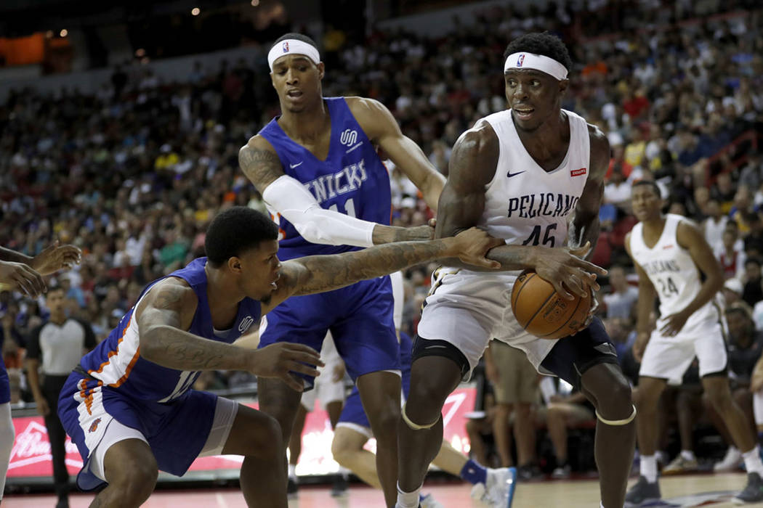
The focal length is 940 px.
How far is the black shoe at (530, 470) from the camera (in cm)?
928.9
